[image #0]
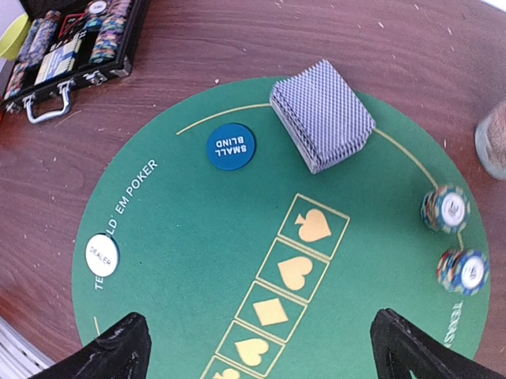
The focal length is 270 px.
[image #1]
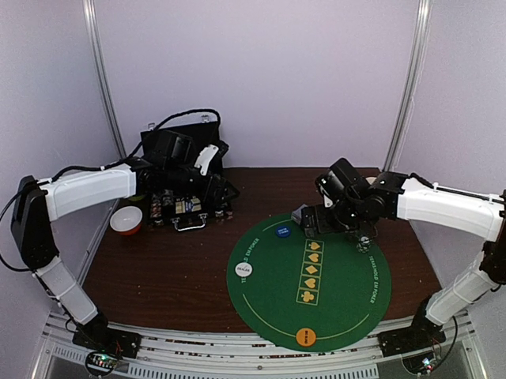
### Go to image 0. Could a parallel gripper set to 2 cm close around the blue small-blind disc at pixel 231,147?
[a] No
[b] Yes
[a]

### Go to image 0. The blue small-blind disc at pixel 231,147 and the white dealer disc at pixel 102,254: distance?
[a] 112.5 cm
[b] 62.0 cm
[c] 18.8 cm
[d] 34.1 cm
[c]

